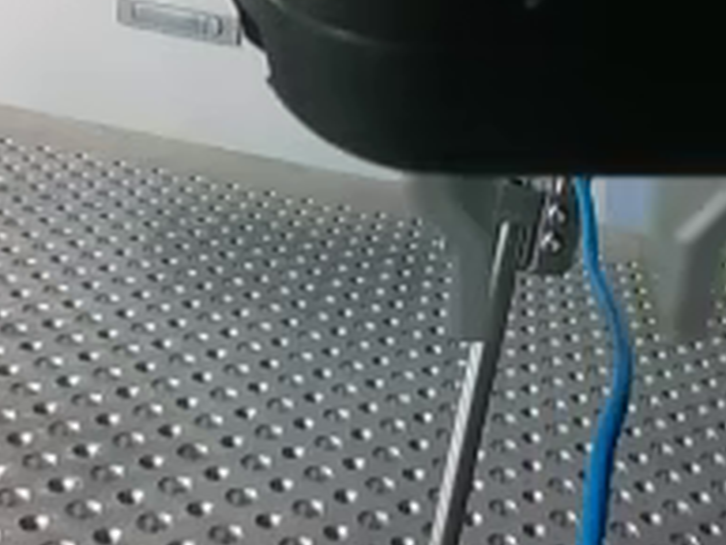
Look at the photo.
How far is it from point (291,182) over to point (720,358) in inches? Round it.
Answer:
10
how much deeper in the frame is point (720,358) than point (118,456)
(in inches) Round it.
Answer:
6
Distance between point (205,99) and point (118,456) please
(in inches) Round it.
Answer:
32
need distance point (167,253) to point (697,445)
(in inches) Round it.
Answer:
10
